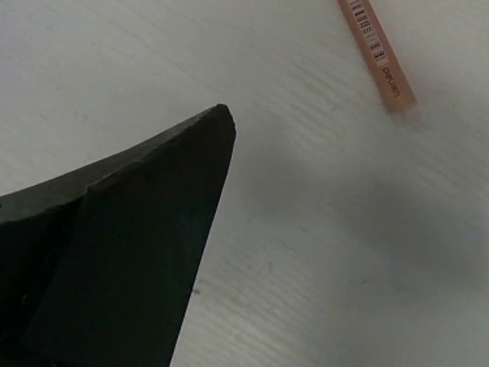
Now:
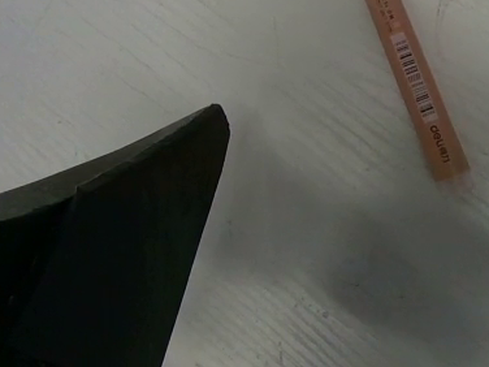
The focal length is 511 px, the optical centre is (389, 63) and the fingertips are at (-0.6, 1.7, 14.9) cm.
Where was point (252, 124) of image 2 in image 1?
[232, 78]
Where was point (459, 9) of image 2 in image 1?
out of view
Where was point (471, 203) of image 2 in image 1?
[420, 131]
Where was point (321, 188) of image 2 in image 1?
[296, 127]
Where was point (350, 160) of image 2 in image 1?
[318, 102]
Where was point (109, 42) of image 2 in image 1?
[98, 16]
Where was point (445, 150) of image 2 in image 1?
[395, 87]
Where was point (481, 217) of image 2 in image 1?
[430, 143]
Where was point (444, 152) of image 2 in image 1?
[394, 89]
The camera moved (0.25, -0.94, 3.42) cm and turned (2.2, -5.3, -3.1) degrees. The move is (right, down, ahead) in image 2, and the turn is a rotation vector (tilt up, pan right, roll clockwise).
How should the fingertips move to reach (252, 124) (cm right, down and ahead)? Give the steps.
Match in image 1: (232, 78)
Lens distortion: small
With the camera's turn undone = (232, 78) rotated by (-2.2, 5.3, 3.1) degrees = (281, 90)
Parallax in y = 90 - 124 = -34 px
Pixels from centre = 90 - 63 = 27 px
Depth = (focal length × move down - pixels from centre × move ahead) / parallax = (511 × (-0.94) - 27 × 3.42) / (-34) = (-480.34 - 92.34) / (-34) = -572.68 / (-34) = 16.8 cm
Right of the camera = (x - centre x) × depth / focal length = (252 - 389) × 16.8 / 511 = -4.5 cm
Down from the camera = (y - centre y) × depth / focal length = (124 - 63) × 16.8 / 511 = 2.0 cm
Offset = (right, down, depth) - fingertips = (-4.5, 2.0, 16.8) - (-0.6, 1.7, 14.9) = (-3.9, 0.3, 1.9) cm
Would the fingertips close on that exact spot? maybe
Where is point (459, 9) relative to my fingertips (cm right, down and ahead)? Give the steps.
Match in image 1: out of view, so can't triangulate
Depth by eye ≈ 16.9 cm
Right of the camera = (x - centre x) × depth / focal length = (459 - 389) × 16.9 / 511 = 2.3 cm
Down from the camera = (y - centre y) × depth / focal length = (9 - 63) × 16.9 / 511 = -1.8 cm
Offset = (right, down, depth) - fingertips = (2.3, -1.8, 16.9) - (-0.6, 1.7, 14.9) = (2.9, -3.5, 2.0) cm
Would the fingertips close on that exact spot? no
